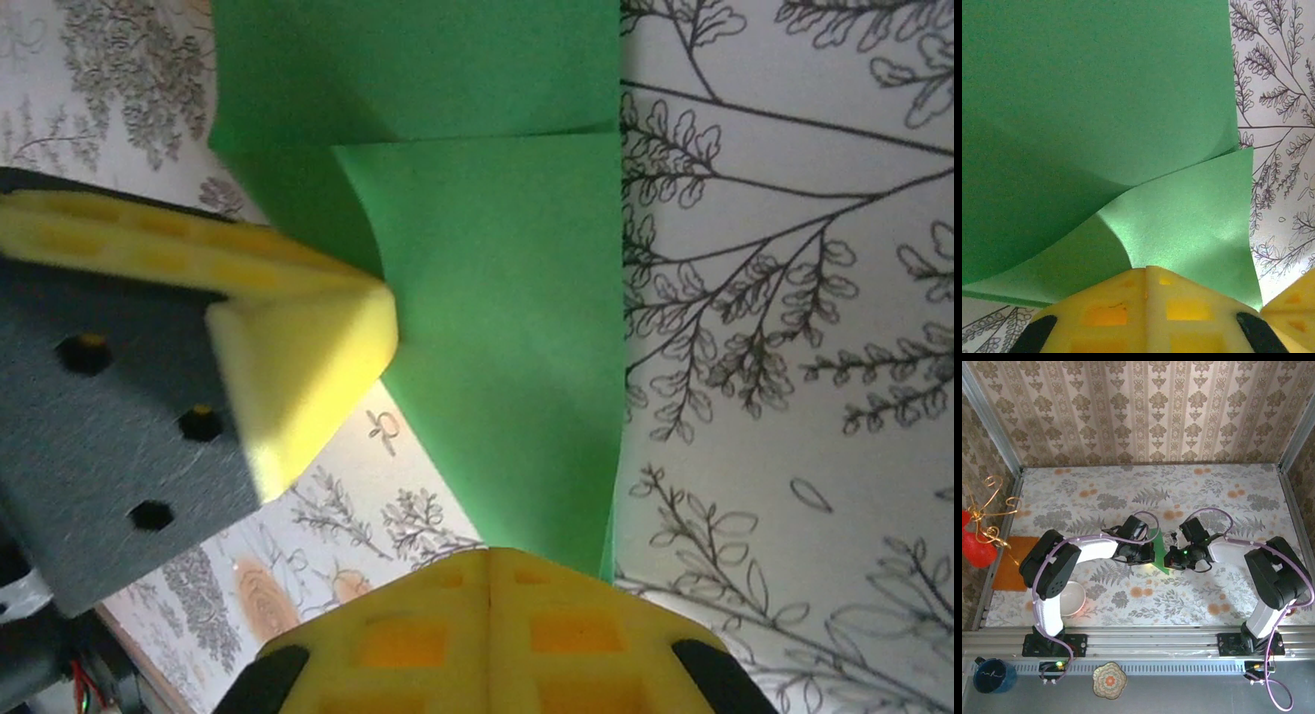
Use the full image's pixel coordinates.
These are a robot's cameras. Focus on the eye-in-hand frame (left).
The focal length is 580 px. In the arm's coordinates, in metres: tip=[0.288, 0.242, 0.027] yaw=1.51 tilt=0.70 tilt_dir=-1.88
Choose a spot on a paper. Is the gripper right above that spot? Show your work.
Paper: pixel (492, 298)
Where the gripper would land: (537, 538)
Offset right in the picture ≈ -0.009 m
Offset up in the picture ≈ 0.043 m
Picture right, in the arm's axes = (cos(yaw), sin(yaw)) = (cos(1.51), sin(1.51)) = (0.061, 0.998)
Picture up, in the arm's axes = (-sin(yaw), cos(yaw)) = (-0.998, 0.061)
Move = offset right * picture right + offset up * picture up = -0.009 * (0.061, 0.998) + 0.043 * (-0.998, 0.061) = (-0.043, -0.006) m
New position = tip + move = (0.288, 0.242) + (-0.043, -0.006) = (0.245, 0.236) m
Length of the move = sqrt((-0.043)^2 + (-0.006)^2) = 0.043 m
Lined up (within 0.02 m)? 0.043 >= 0.02, so no
